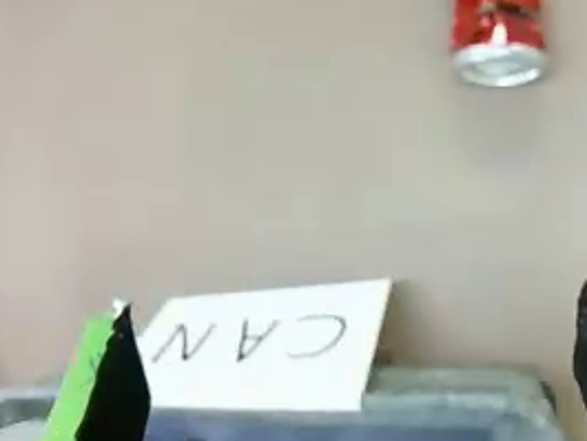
The image puts the point at <402, 142> at a depth of 17.4 inches.
Measured from the camera, the point at <182, 127> is 18.9 inches away.
Between the point at <156, 375> and the point at <377, 134>, the one closer to the camera is the point at <156, 375>.
The scene depth at the point at <1, 413> is 15.4 inches.
The depth of the point at <233, 329> is 15.7 inches.
The image puts the point at <362, 229> at a depth of 17.5 inches.
distance from the point at <1, 413> to the point at <402, 142> is roughly 10.2 inches
